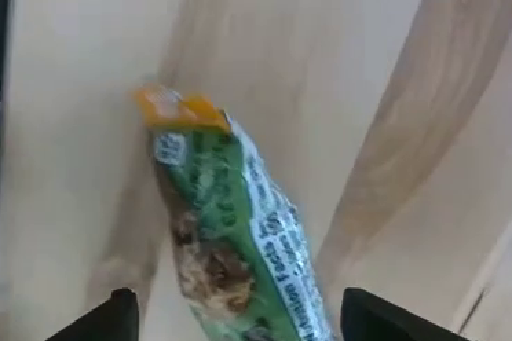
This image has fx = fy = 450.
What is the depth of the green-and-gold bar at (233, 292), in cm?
12.0
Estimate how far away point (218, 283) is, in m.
0.114
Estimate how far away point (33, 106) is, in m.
0.122
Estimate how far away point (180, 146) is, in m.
0.102
